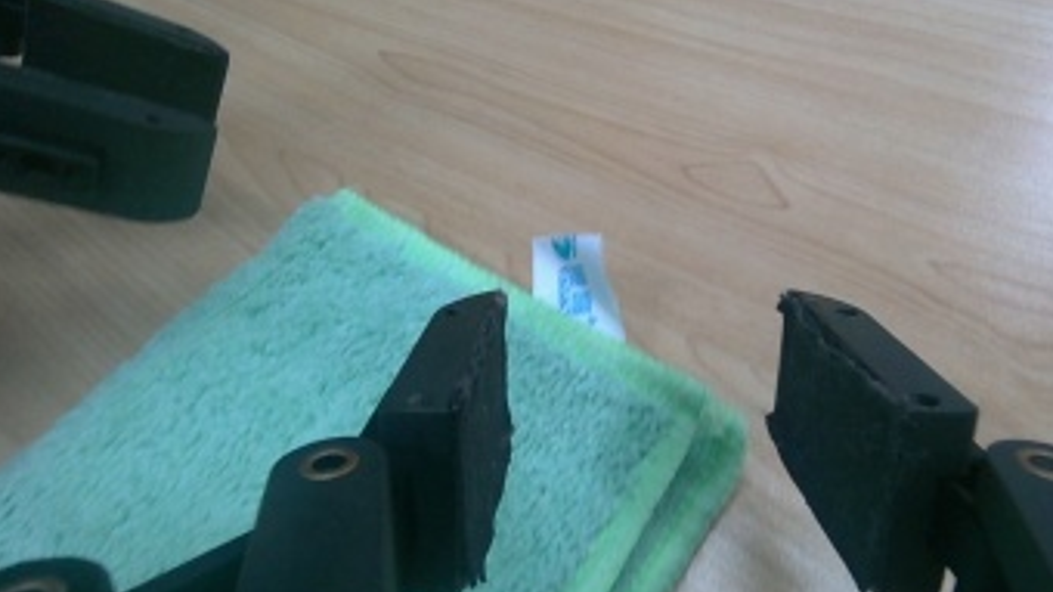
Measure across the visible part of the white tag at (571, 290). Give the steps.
Real size ≈ 1.5 cm
Edge pixels: (541, 297), (608, 282)
Size in pixels = √((608 − 541)² + (297 − 282)²) = 69 px
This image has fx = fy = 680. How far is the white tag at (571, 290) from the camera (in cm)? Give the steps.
Distance = focal length × real size / size in pixels = 680 × 1.5 / 69 = 14.8 cm
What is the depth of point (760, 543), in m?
0.13
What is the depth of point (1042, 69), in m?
0.20
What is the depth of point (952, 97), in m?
0.20
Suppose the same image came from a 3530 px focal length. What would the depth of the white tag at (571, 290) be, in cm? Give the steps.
Distance = focal length × real size / size in pixels = 3530 × 1.5 / 69 = 76.7 cm
